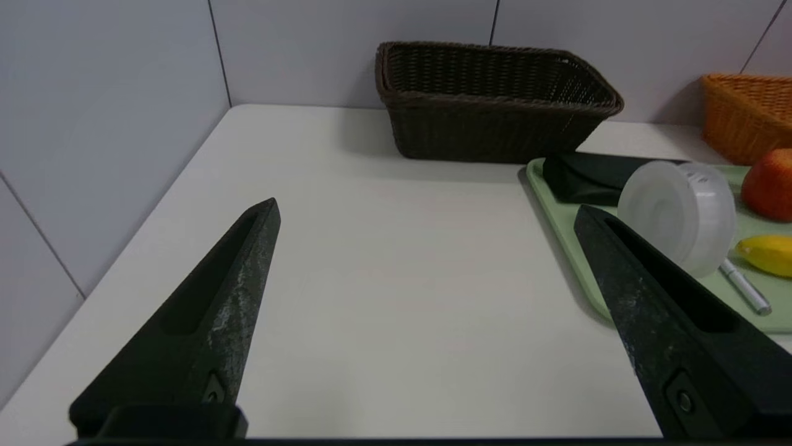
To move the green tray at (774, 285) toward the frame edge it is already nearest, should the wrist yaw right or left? left
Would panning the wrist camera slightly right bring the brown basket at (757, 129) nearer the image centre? yes
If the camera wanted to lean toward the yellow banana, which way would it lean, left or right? right
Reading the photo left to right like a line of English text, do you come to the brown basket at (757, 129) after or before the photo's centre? after
